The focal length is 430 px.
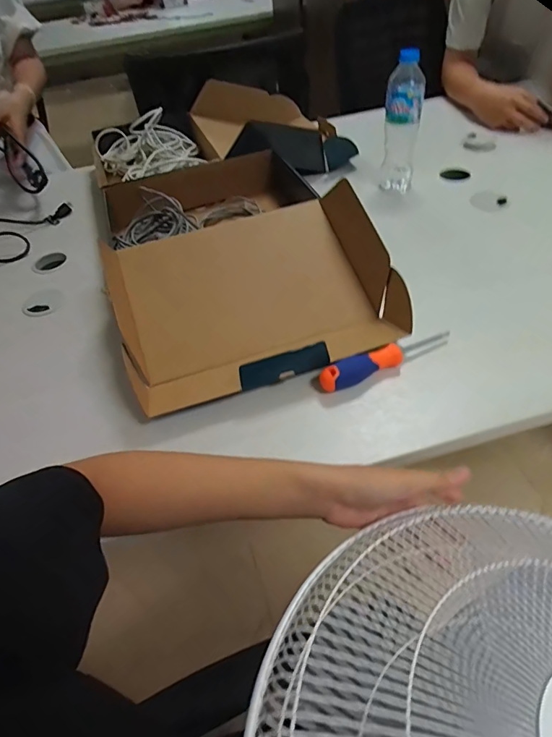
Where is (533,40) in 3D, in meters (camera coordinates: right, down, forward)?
(0.709, -0.899, 1.193)

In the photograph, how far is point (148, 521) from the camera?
387mm

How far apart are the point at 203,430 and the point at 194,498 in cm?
13.6

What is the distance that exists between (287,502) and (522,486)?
91.6cm

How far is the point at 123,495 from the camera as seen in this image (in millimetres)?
372

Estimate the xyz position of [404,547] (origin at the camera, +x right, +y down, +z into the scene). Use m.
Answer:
(0.105, 0.147, 0.345)

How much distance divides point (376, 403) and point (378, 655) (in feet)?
0.824

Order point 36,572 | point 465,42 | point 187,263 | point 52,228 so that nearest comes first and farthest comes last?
point 36,572 → point 187,263 → point 52,228 → point 465,42

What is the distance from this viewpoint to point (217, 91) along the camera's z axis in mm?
1052

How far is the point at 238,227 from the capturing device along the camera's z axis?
65.1 cm

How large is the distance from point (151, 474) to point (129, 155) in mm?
930

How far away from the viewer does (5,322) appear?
705mm

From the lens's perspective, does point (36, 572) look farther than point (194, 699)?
No

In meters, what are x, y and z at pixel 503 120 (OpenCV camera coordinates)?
(0.533, -0.578, 1.008)

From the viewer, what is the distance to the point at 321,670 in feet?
1.136

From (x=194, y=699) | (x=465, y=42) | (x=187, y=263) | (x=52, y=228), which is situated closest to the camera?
(x=194, y=699)

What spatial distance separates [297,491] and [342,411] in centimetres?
14.2

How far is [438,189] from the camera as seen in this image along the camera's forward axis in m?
0.858

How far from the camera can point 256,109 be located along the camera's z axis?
1.124m

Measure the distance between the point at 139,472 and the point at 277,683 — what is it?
0.653ft

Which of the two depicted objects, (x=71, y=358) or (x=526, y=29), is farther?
(x=526, y=29)

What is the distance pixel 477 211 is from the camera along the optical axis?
79.8cm

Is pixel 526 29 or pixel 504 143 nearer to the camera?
pixel 504 143
